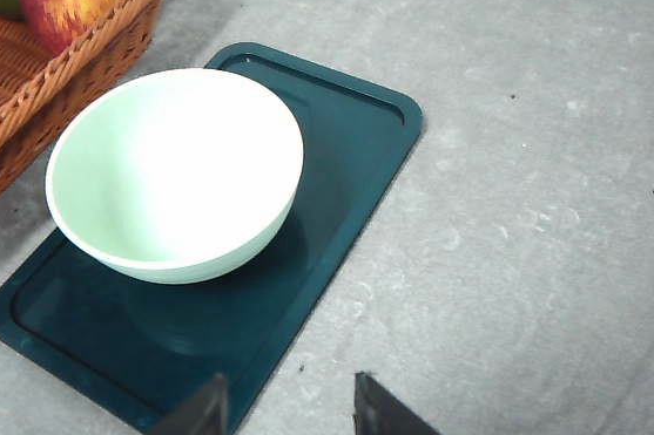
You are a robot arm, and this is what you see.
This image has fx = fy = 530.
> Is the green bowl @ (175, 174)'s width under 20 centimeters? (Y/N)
Y
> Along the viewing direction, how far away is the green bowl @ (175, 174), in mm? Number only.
326
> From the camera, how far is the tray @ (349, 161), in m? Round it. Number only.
0.34
